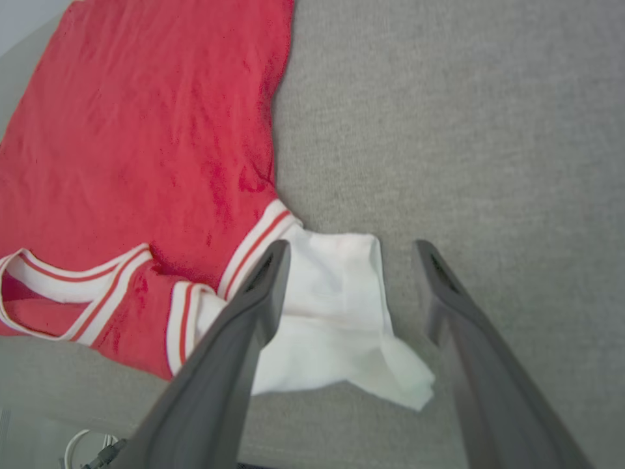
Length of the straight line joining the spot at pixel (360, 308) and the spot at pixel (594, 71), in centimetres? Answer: About 15.1 cm.
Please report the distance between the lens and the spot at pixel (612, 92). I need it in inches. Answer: About 4.8 in.
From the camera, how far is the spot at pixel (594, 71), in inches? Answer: About 5.0 in.
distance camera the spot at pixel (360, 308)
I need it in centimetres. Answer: About 14.9 cm.
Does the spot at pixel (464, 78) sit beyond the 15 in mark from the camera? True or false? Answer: False.
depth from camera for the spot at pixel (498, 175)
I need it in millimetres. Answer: About 136 mm.
